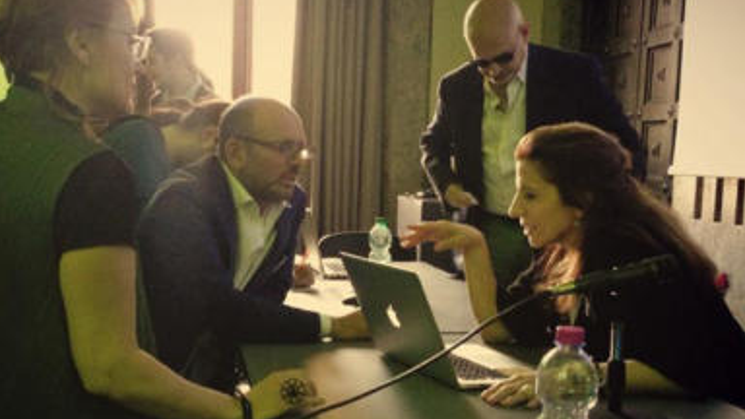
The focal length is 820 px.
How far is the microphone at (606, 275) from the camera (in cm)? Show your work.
Edges: (542, 293), (672, 259)
True span across the view ≈ 18.6 cm
Span in the image = sqrt((672 - 542)^2 + (293 - 259)^2) = 134 px
Distance = focal length * true span / span in the image = 820 * 18.6 / 134 = 113.8 cm
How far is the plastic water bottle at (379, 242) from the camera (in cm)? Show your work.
Edges: (380, 216), (380, 263)
True span across the view ≈ 19.9 cm
Span in the image = 263 - 216 = 47 px
Distance = focal length * true span / span in the image = 820 * 19.9 / 47 = 347.2 cm
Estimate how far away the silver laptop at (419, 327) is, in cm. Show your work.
Edges: (344, 253), (490, 384)
True span across the view ≈ 38.0 cm
Span in the image = sqrt((490 - 344)^2 + (384 - 253)^2) = 196 px
Distance = focal length * true span / span in the image = 820 * 38.0 / 196 = 159.0 cm
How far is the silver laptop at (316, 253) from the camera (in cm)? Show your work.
Edges: (306, 210), (346, 278)
True span across the view ≈ 31.4 cm
Span in the image = sqrt((346 - 306)^2 + (278 - 210)^2) = 79 px
Distance = focal length * true span / span in the image = 820 * 31.4 / 79 = 325.9 cm
